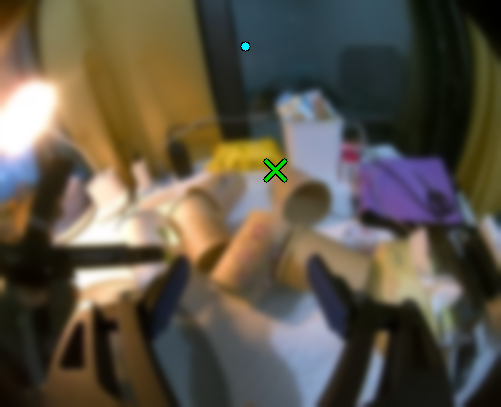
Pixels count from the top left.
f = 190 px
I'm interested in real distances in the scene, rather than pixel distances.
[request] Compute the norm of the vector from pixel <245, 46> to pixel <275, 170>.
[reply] 32.3 centimeters.
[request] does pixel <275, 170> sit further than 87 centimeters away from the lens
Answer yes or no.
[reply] No.
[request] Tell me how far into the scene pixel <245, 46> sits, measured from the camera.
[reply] 34.5 centimeters.
